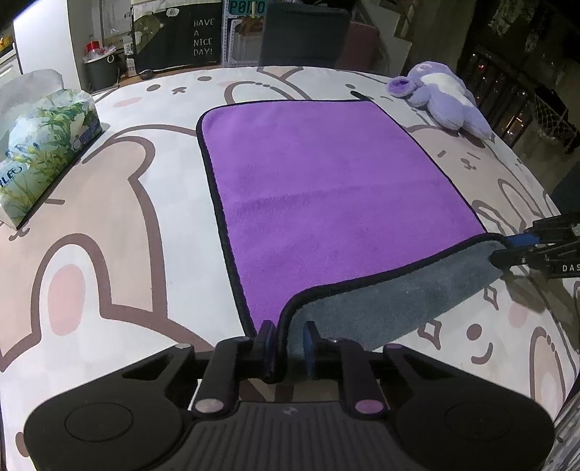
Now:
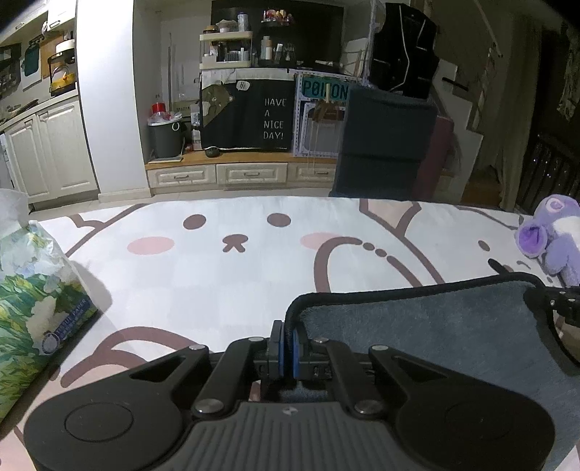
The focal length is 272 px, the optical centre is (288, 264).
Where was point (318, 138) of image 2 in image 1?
[245, 49]
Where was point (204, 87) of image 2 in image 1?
[135, 19]
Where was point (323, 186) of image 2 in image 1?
hidden
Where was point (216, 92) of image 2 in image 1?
[147, 22]
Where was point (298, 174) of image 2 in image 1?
hidden
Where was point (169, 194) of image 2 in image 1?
hidden
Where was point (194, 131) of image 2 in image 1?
[128, 60]
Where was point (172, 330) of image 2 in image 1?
[148, 123]
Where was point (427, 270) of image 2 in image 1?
[297, 92]
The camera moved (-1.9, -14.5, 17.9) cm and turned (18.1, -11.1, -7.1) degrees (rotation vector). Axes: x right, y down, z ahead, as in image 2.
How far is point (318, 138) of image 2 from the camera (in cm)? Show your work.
Match in image 1: (245, 49)
Lens distortion: too large to triangulate
Depth by eye ≈ 164.8 cm
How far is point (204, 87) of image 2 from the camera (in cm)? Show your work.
Match in image 1: (135, 19)
Lens distortion: too large to triangulate
Depth by eye ≈ 139.5 cm
